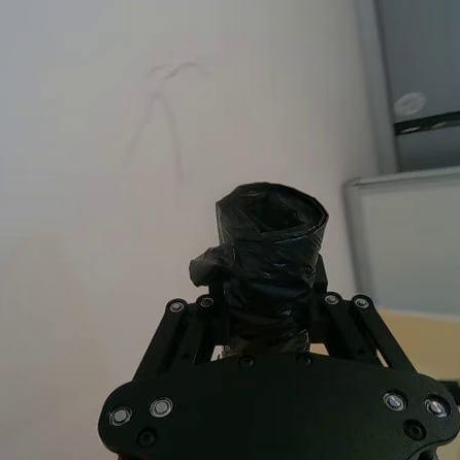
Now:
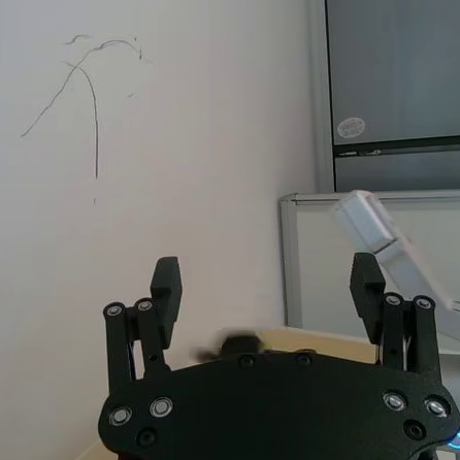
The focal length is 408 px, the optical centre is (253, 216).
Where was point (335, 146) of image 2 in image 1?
[395, 124]
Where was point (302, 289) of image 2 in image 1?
[372, 269]
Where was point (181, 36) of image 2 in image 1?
[239, 47]
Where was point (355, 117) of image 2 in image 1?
[413, 92]
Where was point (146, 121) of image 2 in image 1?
[216, 131]
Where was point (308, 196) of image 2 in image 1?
[371, 179]
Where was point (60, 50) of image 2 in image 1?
[141, 83]
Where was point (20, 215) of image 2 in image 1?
[124, 227]
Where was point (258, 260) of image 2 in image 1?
[327, 245]
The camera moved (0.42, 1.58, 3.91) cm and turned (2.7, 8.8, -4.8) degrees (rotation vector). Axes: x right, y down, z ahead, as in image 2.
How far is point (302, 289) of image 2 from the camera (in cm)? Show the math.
Match in image 1: (372, 269)
Lens distortion: small
With the camera's turn undone = (372, 269) rotated by (-2.7, -8.8, 4.8) degrees = (302, 294)
Parallax in y = 294 - 289 = 5 px, too small to triangulate
Depth by eye ≈ 76.4 cm
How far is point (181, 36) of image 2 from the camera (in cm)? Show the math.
Match in image 1: (239, 47)
Lens distortion: small
With the camera's turn undone = (239, 47) rotated by (-2.7, -8.8, 4.8) degrees = (190, 64)
Parallax in y = 64 - 36 = 28 px
Pixels from centre = 64 - 216 = -152 px
Depth = (focal length × move down - pixels from centre × move ahead) / parallax = (408 × 1.58 - (-152) × 3.91) / 28 = (644.64 - (-594.32)) / 28 = 1238.96 / 28 = 44.2 cm
